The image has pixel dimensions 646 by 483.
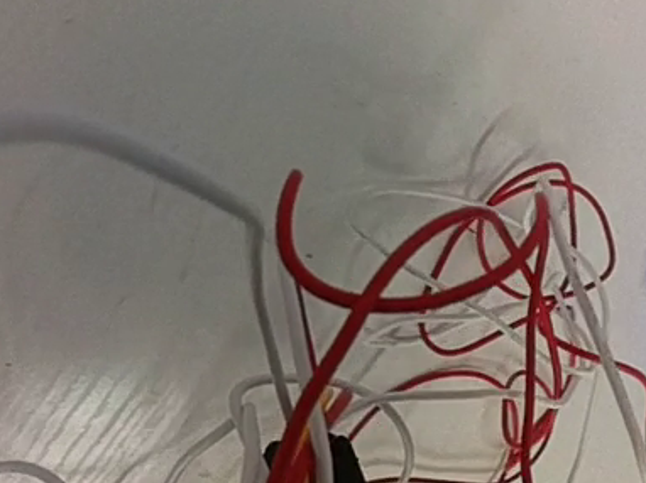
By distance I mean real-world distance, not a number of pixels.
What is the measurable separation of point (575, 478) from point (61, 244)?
0.21 m

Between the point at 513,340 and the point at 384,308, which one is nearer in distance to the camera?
the point at 384,308

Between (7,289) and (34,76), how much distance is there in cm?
5.4

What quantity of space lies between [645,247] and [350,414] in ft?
0.43

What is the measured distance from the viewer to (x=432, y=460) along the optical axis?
0.602 feet

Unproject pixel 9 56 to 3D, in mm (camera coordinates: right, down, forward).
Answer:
(-78, -44, 122)

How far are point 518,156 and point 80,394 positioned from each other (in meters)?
0.15

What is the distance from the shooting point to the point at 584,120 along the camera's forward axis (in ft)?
0.60

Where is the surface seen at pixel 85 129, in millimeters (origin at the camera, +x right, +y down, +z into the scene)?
(-59, -27, 132)

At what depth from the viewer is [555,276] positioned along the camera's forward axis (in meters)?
0.19

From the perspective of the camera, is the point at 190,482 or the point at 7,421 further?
the point at 190,482

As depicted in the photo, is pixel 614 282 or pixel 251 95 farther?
pixel 614 282

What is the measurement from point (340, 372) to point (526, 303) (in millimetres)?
67

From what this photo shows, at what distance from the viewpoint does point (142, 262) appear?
0.14 metres

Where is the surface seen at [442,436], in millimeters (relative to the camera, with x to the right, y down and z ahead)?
(39, 66, 183)

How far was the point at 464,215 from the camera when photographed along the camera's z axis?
17.2 centimetres

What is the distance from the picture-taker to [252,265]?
15.3 centimetres

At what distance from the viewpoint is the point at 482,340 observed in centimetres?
18.1

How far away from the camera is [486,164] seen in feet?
0.56

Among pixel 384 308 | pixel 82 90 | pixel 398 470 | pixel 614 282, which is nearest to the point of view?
pixel 82 90

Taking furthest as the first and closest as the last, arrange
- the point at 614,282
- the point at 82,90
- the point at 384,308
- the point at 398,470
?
the point at 614,282, the point at 398,470, the point at 384,308, the point at 82,90

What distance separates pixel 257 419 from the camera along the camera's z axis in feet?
0.52

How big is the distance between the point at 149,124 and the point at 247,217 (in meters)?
0.04
